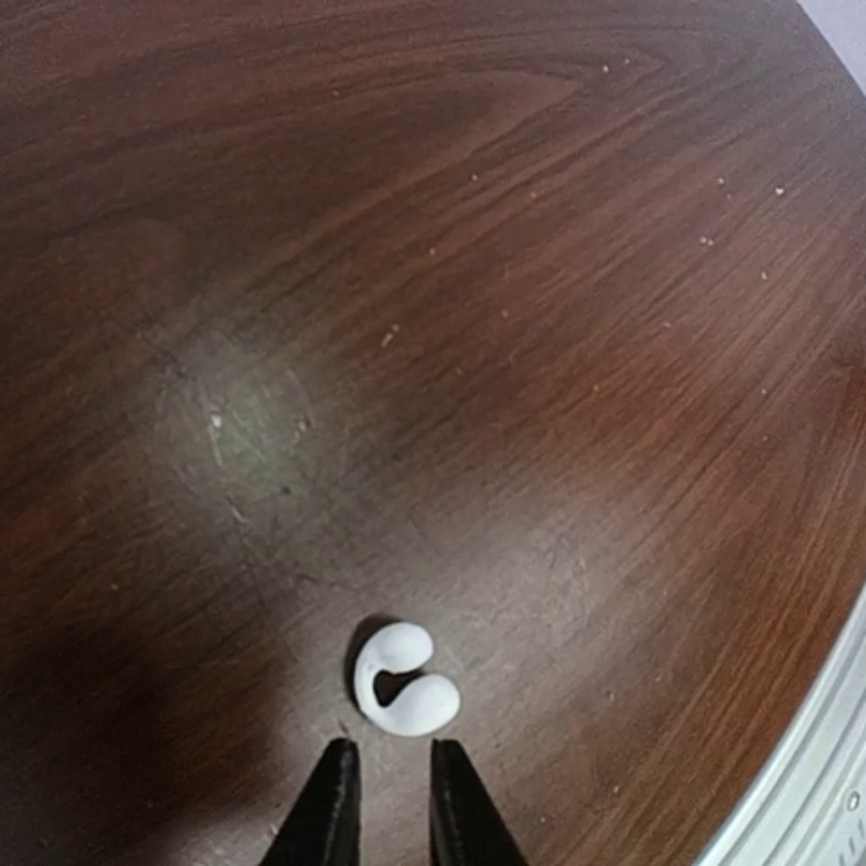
distance gripper fingertips→the loose earbud? Roughly is fine.
Answer:
5cm
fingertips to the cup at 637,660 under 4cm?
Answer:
This photo doesn't show any cup.
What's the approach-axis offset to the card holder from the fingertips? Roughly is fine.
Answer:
I can't spot any card holder.
